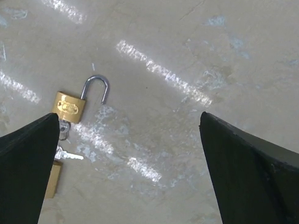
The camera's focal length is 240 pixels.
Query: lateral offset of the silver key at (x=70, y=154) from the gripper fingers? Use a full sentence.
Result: Seen from the wrist camera, the silver key at (x=70, y=154) is offset from the fingertips by 78mm left.
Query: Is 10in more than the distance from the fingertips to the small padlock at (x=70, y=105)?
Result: yes
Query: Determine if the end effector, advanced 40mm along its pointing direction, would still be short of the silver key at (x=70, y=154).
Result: yes
